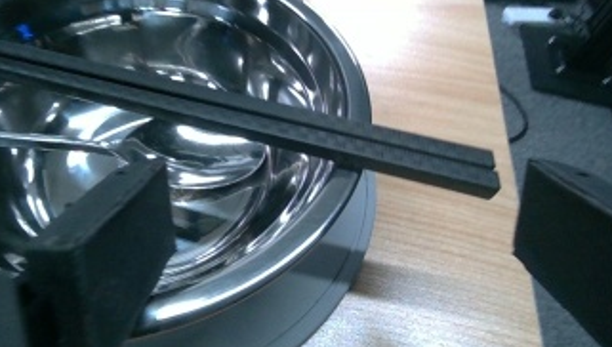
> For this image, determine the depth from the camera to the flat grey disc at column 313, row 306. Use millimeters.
135 mm
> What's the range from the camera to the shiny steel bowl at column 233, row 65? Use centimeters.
16.2 cm
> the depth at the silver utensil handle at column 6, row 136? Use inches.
4.6 in
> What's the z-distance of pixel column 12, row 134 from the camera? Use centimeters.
11.8 cm
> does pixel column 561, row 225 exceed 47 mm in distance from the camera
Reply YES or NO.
YES
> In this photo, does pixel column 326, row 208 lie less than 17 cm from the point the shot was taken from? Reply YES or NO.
YES
